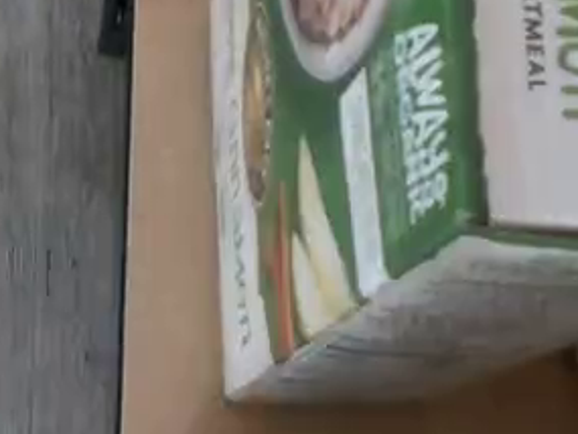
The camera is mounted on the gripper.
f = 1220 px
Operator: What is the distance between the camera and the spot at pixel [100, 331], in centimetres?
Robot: I'd estimate 43.6cm.
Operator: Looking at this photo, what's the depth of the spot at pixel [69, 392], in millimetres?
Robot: About 429mm.
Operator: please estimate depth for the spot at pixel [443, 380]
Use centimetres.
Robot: About 31.8cm.
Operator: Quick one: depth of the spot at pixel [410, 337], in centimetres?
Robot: It's about 24.1cm away.
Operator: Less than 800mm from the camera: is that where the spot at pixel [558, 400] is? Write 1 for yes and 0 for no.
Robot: 1
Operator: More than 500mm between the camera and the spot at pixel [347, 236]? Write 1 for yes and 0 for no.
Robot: 0
